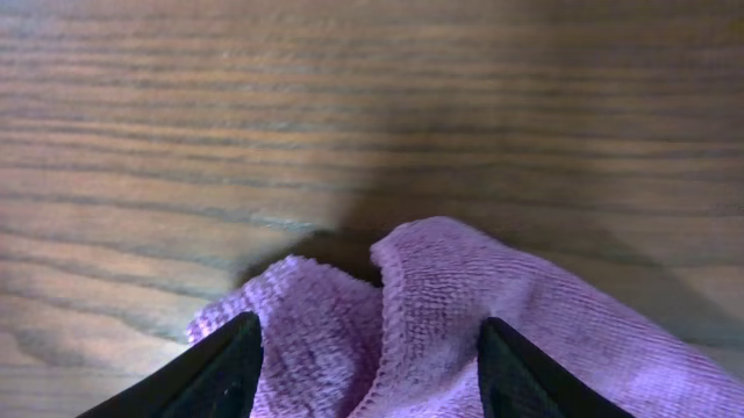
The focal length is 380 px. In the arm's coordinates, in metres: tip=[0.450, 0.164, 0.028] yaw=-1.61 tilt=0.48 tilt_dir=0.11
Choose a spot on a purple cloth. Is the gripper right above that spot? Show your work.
Purple cloth: at (370, 353)
Where the gripper would land: (372, 327)
Offset right in the picture ~ -0.001 m
Offset up in the picture ~ -0.007 m
Picture right, in the arm's axes = (cos(yaw), sin(yaw)) = (cos(-1.61), sin(-1.61)) = (-0.039, -0.999)
Picture up, in the arm's axes = (-sin(yaw), cos(yaw)) = (0.999, -0.039)
Move = offset right * picture right + offset up * picture up = -0.001 * (-0.039, -0.999) + (-0.007) * (0.999, -0.039) = (-0.007, 0.001) m
Goal = tip + move = (0.450, 0.164) + (-0.007, 0.001) = (0.443, 0.165) m
Length of the move = sqrt((-0.007)**2 + 0.001**2) = 0.007 m
Lined up (within 0.02 m)? 0.007 < 0.02, so yes
